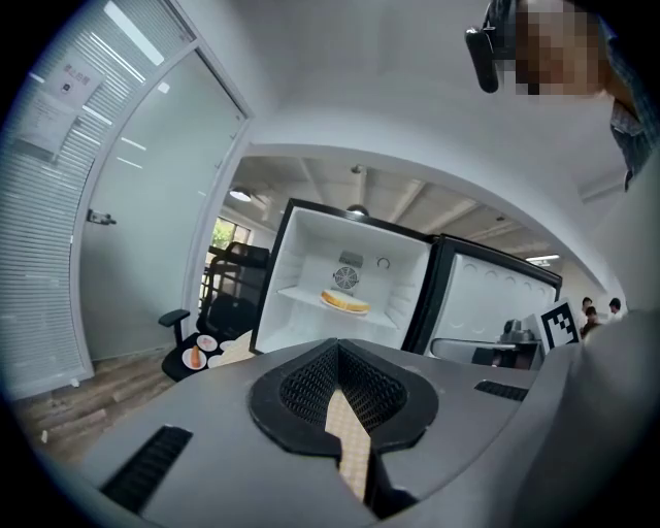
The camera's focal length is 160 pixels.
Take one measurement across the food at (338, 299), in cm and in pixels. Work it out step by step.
Actual size ≈ 14.6 cm
Opposite edges: (321, 293), (367, 311)
Size in the image = sqrt((367 - 321)^2 + (311 - 293)^2) = 49 px
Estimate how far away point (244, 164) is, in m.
2.832
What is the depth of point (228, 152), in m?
1.120
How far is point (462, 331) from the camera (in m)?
0.279
